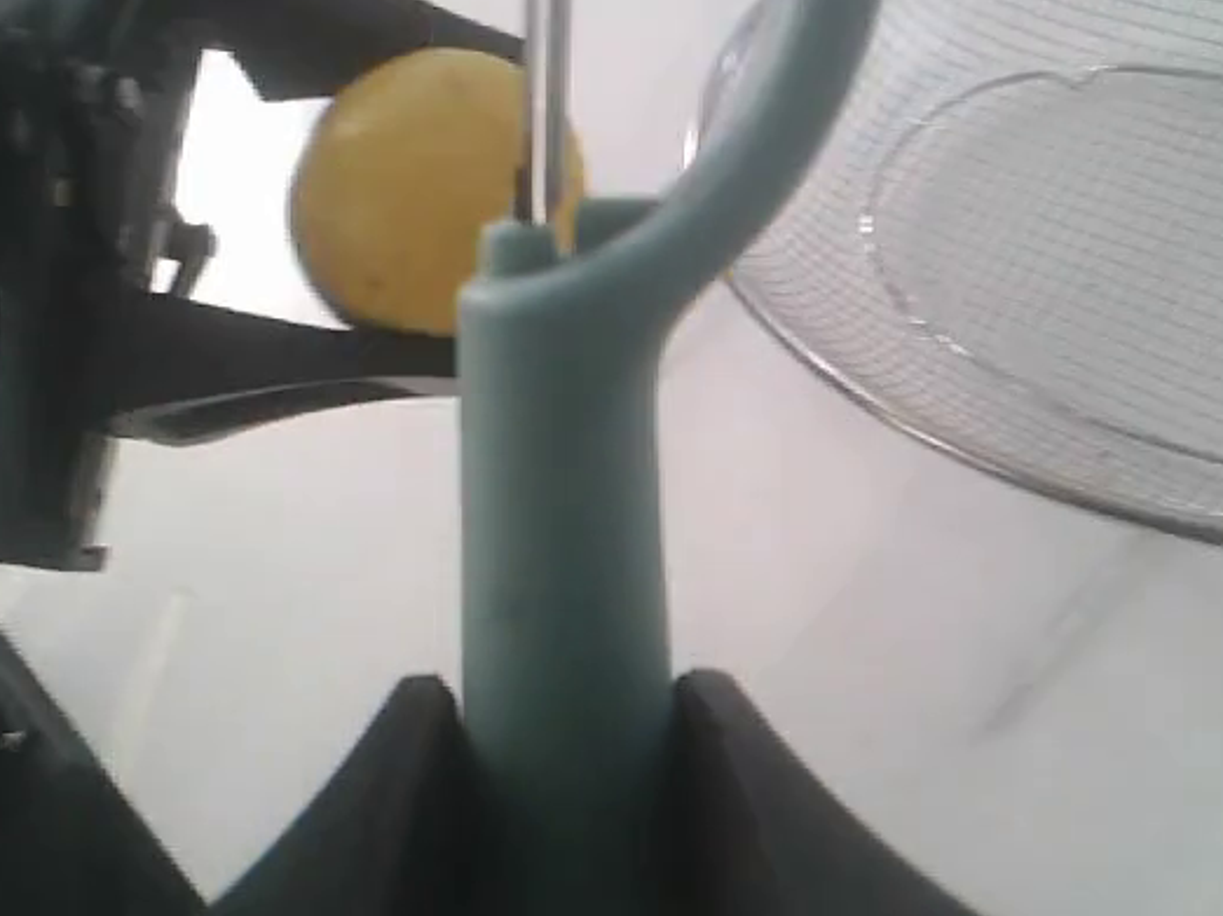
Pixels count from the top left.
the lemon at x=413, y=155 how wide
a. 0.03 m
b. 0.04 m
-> b.
